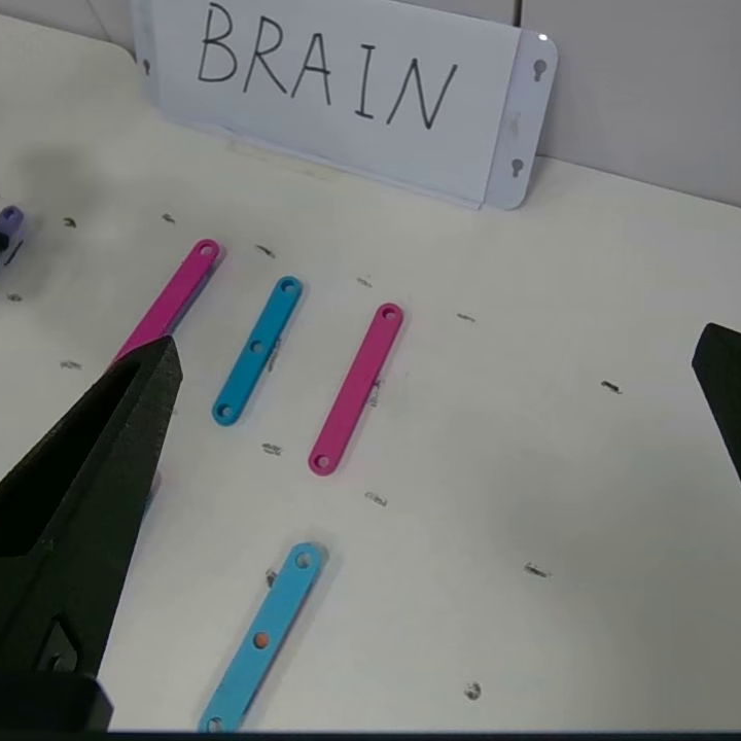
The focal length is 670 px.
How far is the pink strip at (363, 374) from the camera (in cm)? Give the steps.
True span: about 12.9 cm
Edges: (318, 473), (395, 305)
Span in the image = sqrt((395 - 318)^2 + (473 - 305)^2) = 185 px
Distance = focal length * true span / span in the image = 670 * 12.9 / 185 = 46.7 cm
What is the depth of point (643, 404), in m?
0.423
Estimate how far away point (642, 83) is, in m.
0.425
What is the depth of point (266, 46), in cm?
50.2
